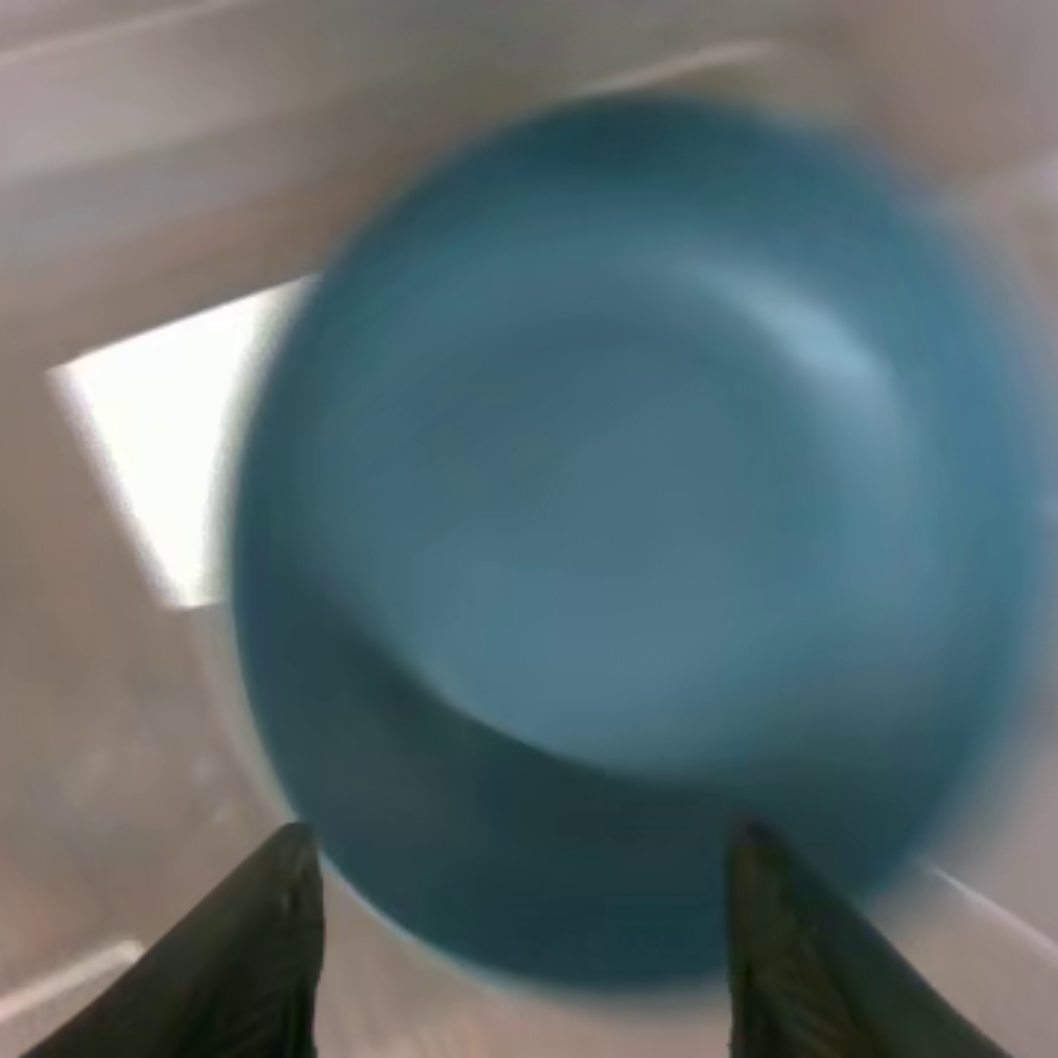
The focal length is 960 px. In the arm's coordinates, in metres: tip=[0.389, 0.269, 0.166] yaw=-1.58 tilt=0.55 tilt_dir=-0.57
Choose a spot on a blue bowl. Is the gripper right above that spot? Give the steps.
Blue bowl: at (633, 530)
Spot straight below the gripper: (329, 693)
Error right in the picture ~ 0.086 m
Error up in the picture ~ 0.040 m
Picture right, in the arm's axes = (cos(yaw), sin(yaw)) = (cos(-1.58), sin(-1.58)) = (-0.009, -1.000)
Picture up, in the arm's axes = (-sin(yaw), cos(yaw)) = (1.000, -0.009)
Move = error right * picture right + error up * picture up = 0.086 * (-0.009, -1.000) + 0.040 * (1.000, -0.009) = (0.039, -0.086) m
New position = tip + move = (0.389, 0.269) + (0.039, -0.086) = (0.428, 0.183) m
Distance to move = sqrt(0.039**2 + (-0.086)**2) = 0.094 m
Lined up (within 0.02 m)? 0.094 >= 0.02, so no
